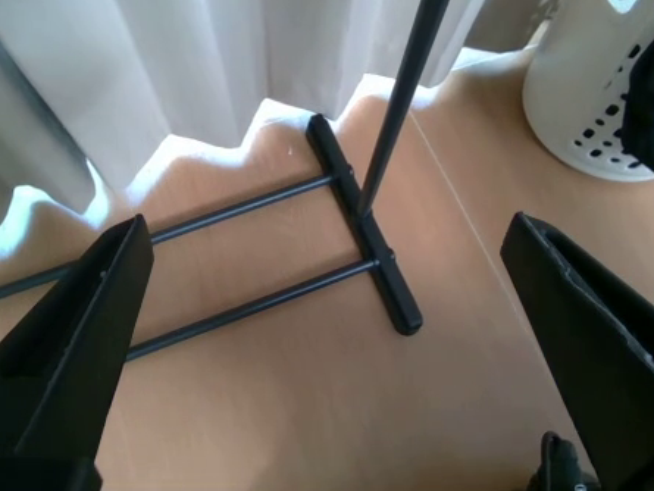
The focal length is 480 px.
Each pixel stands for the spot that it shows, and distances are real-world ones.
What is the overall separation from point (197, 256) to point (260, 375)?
0.726ft

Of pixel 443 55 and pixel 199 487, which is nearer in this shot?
pixel 199 487

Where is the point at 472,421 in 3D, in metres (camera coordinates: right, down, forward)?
(0.215, 0.262, 0.726)

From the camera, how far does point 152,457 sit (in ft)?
2.204

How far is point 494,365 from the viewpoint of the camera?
2.495 ft

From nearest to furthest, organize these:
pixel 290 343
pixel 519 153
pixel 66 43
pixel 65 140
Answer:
pixel 66 43
pixel 65 140
pixel 290 343
pixel 519 153

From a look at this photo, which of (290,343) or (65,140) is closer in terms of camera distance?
(65,140)

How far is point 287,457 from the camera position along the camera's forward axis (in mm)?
687

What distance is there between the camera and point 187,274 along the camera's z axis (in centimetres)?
77.5

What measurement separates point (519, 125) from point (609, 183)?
0.188 metres

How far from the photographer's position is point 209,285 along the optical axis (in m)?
0.770

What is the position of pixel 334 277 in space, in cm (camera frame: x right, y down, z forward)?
(1.0, 5.1, 77.5)

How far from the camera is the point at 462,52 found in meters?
0.957

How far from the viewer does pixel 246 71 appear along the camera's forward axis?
723mm

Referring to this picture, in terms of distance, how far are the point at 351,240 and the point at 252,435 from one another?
0.348 m

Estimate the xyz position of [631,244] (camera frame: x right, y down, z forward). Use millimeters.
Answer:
(520, -1, 855)

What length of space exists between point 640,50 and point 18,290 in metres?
0.950

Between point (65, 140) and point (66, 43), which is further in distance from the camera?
point (65, 140)

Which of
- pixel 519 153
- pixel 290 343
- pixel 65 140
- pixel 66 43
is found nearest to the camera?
pixel 66 43

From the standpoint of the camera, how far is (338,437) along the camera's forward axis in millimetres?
703

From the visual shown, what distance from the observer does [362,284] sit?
0.792 m

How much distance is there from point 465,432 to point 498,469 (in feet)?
0.218

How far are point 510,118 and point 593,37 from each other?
24.7cm
